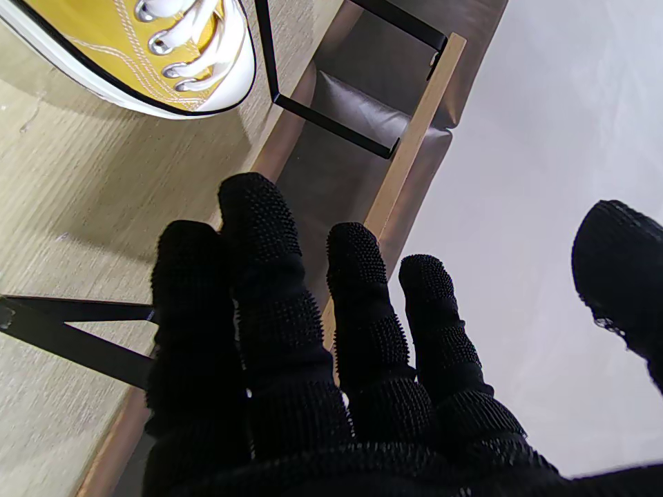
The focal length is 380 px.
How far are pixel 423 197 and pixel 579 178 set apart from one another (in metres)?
0.22

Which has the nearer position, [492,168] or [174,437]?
[174,437]

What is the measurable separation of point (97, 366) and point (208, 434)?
16.3 centimetres

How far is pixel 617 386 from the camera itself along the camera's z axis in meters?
0.44

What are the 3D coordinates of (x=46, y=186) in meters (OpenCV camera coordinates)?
(-0.142, -0.031, 0.207)

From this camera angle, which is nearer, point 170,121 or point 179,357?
point 179,357

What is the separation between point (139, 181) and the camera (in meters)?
0.28

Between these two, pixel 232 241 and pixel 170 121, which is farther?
pixel 170 121

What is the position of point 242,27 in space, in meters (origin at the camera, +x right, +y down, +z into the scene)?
(-0.044, -0.111, 0.194)

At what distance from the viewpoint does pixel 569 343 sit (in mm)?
455

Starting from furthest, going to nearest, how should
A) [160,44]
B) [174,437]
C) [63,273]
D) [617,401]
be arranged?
1. [617,401]
2. [63,273]
3. [160,44]
4. [174,437]

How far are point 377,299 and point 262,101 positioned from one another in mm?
369

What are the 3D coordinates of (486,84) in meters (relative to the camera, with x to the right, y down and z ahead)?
(0.218, -0.231, 0.506)

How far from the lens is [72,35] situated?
0.437 feet

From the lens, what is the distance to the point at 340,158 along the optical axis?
0.51 m

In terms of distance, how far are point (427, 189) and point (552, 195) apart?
0.565 ft

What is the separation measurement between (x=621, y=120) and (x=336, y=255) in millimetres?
593

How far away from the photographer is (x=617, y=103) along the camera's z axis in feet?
1.63

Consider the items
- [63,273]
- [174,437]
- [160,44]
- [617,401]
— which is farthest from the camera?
[617,401]

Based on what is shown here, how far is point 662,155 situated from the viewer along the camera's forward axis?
19.12 inches

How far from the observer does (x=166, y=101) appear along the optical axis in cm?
19.3

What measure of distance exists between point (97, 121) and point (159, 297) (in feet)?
0.56

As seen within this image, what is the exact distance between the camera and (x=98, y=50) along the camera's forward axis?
0.14m
